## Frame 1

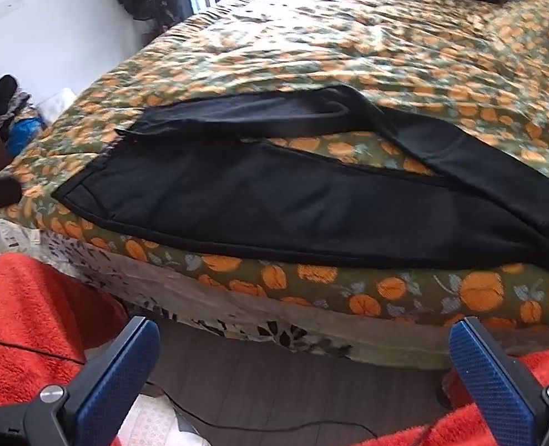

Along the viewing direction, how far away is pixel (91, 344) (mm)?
~605 mm
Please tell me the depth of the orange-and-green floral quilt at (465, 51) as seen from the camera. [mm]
~814 mm
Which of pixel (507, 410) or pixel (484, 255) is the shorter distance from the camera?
pixel (507, 410)
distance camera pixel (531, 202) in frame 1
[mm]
~369 mm
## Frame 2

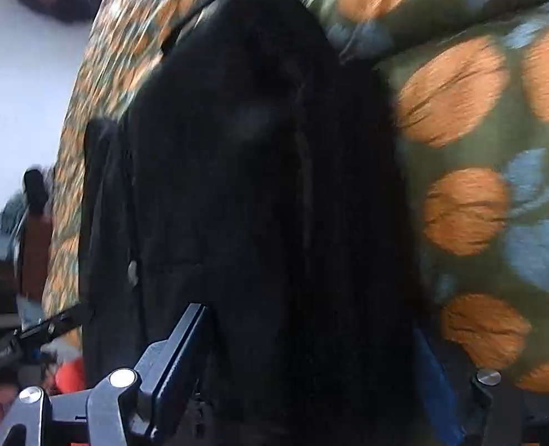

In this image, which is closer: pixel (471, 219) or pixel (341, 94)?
pixel (471, 219)
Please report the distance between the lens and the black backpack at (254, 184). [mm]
~107 mm
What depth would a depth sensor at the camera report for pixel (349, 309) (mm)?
~94 mm
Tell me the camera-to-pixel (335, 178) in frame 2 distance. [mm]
~102 mm
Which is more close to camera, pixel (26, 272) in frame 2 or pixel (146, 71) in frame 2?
pixel (146, 71) in frame 2
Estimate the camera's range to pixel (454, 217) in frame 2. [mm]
~92 mm
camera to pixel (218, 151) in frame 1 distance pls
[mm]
~545 mm
